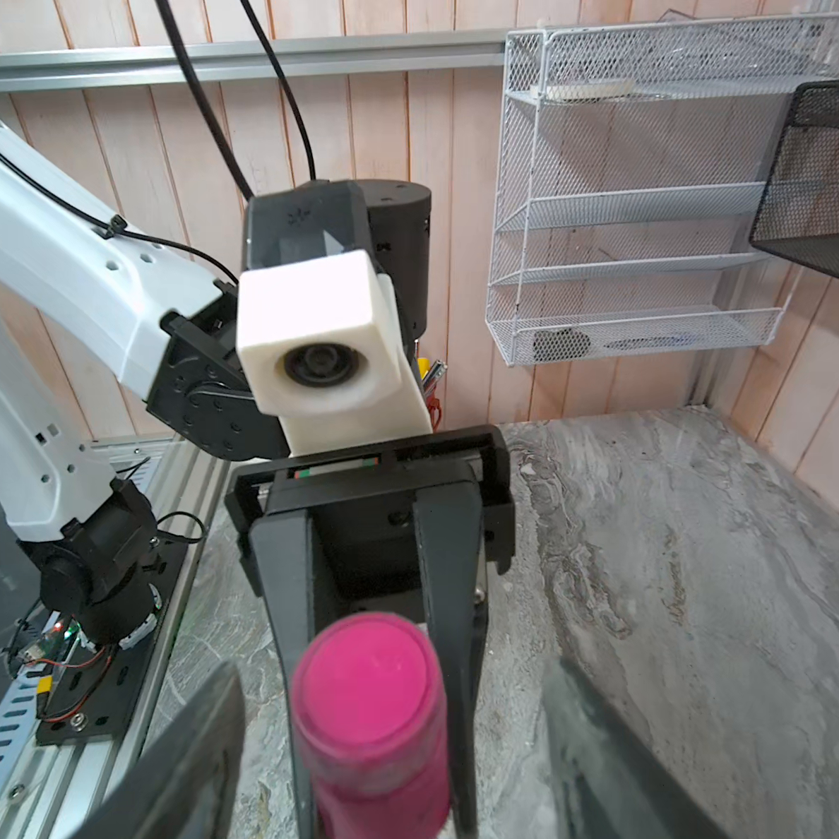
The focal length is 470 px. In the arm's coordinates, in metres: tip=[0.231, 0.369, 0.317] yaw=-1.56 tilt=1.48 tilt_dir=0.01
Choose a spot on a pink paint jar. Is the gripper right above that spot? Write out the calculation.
Pink paint jar: at (367, 691)
Going straight down, the gripper lands at: (401, 688)
Error right in the image ≈ -0.007 m
Error up in the image ≈ -0.004 m
Image right, in the arm's axes = (cos(yaw), sin(yaw)) = (cos(-1.56), sin(-1.56)) = (0.011, -1.000)
Image up, in the arm's axes = (-sin(yaw), cos(yaw)) = (1.000, 0.011)
Move = error right × image right + error up × image up = -0.007 × (0.011, -1.000) + (-0.004) × (1.000, 0.011) = (-0.004, 0.007) m
Goal = tip + move = (0.231, 0.369) + (-0.004, 0.007) = (0.227, 0.376) m
Distance to move = √((-0.004)² + 0.007²) = 0.008 m
Lined up (within 0.02 m)? 0.008 < 0.02, so yes
